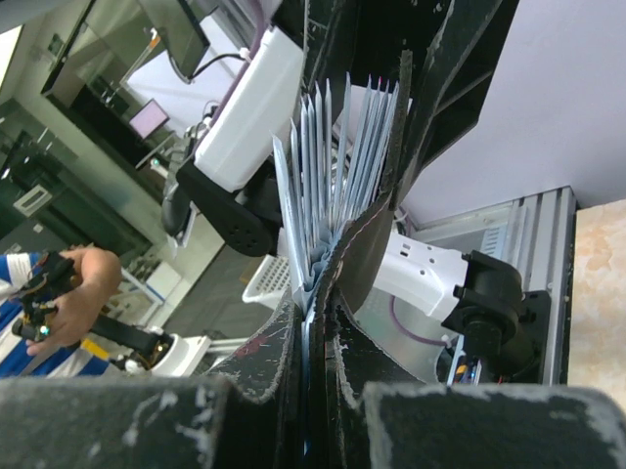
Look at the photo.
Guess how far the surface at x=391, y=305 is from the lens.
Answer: It's 72.2 centimetres away.
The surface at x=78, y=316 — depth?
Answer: It's about 99.9 centimetres away.
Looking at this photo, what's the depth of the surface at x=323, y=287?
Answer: Approximately 10.5 centimetres.
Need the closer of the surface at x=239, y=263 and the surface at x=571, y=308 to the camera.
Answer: Looks like the surface at x=571, y=308.
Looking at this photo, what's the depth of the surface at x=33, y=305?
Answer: Close to 96.0 centimetres.
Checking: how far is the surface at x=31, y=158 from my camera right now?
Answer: 446.1 centimetres or so.
